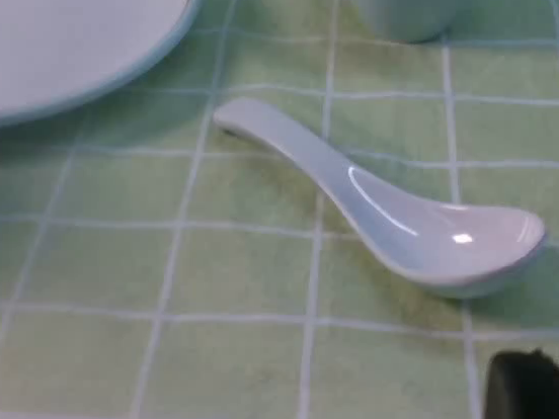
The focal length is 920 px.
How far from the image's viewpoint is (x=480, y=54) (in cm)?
38.8

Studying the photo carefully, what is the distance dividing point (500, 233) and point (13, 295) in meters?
0.156

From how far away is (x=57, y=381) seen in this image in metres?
0.275

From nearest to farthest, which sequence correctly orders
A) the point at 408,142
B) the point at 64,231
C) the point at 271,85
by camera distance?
the point at 64,231
the point at 408,142
the point at 271,85

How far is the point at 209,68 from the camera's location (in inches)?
15.21

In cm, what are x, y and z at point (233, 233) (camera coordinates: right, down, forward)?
(-1.6, 0.8, 31.6)

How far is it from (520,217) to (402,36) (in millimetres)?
137

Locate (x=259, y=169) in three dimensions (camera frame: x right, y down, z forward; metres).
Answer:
(-0.007, -0.015, 0.340)

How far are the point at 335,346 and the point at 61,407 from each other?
0.270 feet

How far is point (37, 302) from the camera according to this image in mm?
297

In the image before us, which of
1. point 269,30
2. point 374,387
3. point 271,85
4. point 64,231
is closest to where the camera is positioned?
point 374,387

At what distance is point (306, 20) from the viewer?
411 mm

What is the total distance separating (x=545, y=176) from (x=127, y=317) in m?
0.156

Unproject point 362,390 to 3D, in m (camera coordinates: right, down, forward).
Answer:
(0.024, 0.052, 0.268)

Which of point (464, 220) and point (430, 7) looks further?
point (430, 7)

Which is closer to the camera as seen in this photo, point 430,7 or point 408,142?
point 408,142

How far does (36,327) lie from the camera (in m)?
0.290

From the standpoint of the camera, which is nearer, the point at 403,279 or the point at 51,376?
the point at 51,376

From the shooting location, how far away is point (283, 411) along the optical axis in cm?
26.4

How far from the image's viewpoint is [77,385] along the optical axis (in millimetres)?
273

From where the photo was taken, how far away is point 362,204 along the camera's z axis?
0.310 metres

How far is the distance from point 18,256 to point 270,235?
0.086 metres

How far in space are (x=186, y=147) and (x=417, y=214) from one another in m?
0.096
